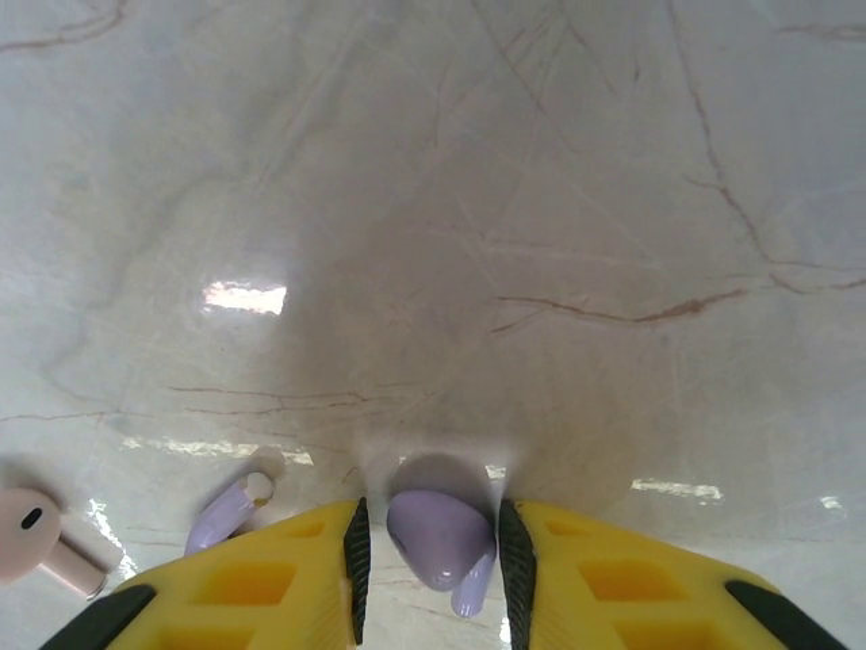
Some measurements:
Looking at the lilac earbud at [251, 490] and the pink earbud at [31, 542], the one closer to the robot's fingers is the lilac earbud.
